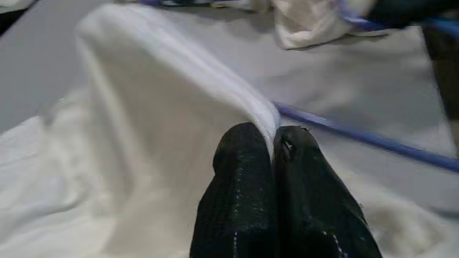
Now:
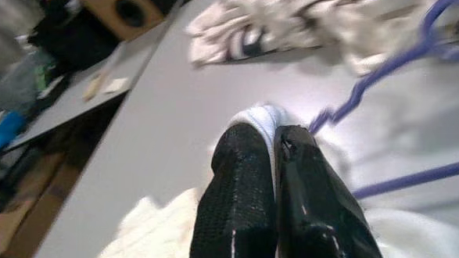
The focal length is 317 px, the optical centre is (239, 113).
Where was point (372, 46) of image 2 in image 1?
[304, 22]
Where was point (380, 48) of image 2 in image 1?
[311, 25]
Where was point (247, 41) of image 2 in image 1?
out of view
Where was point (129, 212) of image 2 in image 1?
[3, 147]
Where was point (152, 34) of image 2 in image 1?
out of view
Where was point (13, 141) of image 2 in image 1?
out of view
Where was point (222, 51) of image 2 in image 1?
out of view
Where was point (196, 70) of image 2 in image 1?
[116, 5]
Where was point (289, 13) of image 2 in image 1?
out of view
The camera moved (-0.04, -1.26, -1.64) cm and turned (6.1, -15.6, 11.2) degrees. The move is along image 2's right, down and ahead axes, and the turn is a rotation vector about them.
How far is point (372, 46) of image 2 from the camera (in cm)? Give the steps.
Same point in image 1: (304, 22)
Lens distortion: small
Without the rotation = (304, 22) rotated by (-6.1, 15.6, -11.2) degrees = (380, 31)
Disparity in y = 31 - 46 = -15 px
Pixels from centre = 31 - 113 = -82 px
Depth = (focal length × move down - pixels from centre × move ahead) / disparity = (317 × (-1.26) - (-82) × (-1.64)) / (-15) = (-399.42 - 134.48) / (-15) = -533.9 / (-15) = 35.6 cm
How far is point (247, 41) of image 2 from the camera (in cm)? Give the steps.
Same point in image 1: out of view, so can't triangulate
Depth ≈ 51.7 cm
